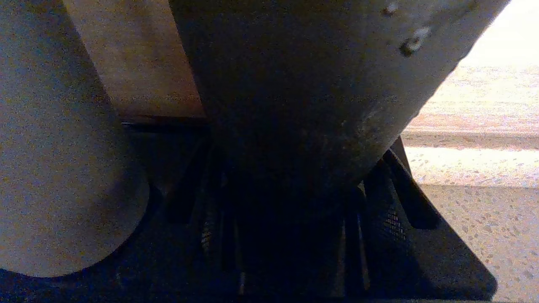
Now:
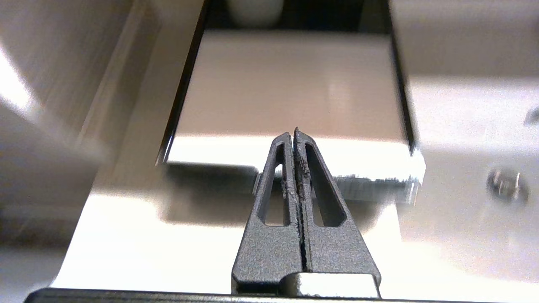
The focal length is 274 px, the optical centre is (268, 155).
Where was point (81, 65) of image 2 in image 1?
out of view
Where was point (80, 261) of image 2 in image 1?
out of view
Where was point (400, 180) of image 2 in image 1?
out of view
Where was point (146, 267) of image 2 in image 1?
out of view
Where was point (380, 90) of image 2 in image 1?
out of view
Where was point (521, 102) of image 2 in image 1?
out of view
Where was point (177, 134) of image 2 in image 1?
out of view
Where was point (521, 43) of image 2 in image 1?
out of view
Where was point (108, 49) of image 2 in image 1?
out of view
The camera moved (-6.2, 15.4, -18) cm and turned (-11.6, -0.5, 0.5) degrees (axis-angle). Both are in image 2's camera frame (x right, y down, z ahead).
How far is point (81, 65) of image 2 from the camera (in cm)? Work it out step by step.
In image 1: out of view, so can't triangulate
Depth by eye ≈ 27.4 cm
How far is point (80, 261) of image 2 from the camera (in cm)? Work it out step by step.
In image 1: out of view, so can't triangulate
Depth by eye ≈ 26.2 cm
